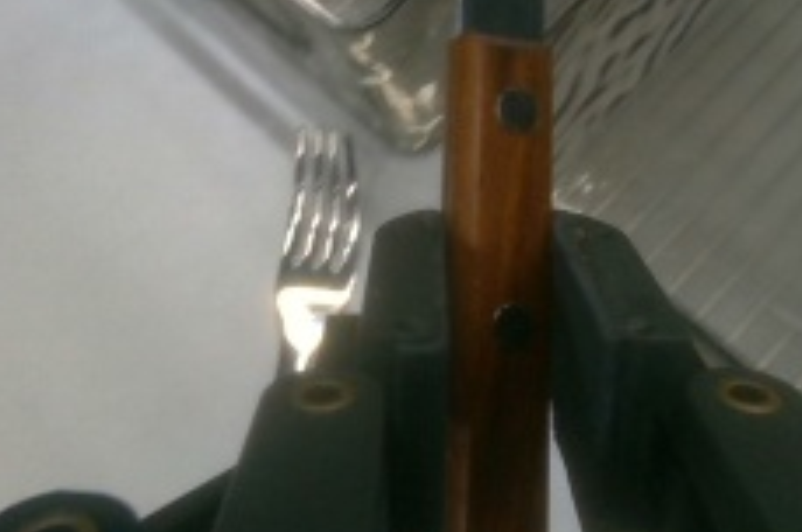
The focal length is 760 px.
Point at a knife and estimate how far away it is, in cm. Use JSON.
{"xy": [499, 131], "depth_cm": 8.1}
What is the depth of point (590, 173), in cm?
23.0
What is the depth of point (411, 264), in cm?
8.3
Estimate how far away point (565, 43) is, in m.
0.172
